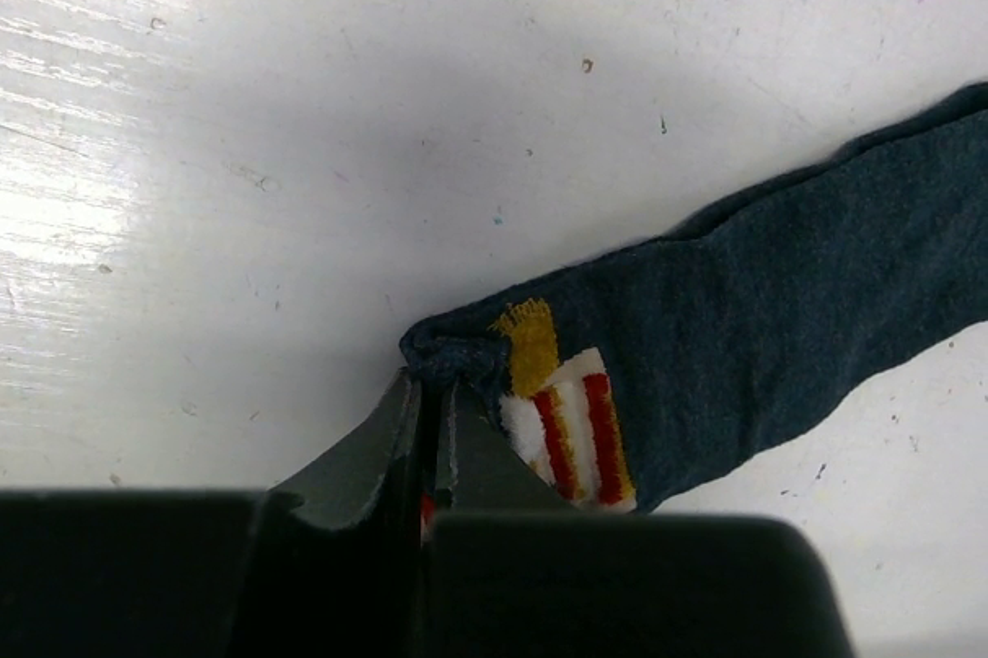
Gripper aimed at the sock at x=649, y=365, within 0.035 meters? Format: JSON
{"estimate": false}
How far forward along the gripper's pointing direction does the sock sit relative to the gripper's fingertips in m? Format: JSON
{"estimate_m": 0.014}
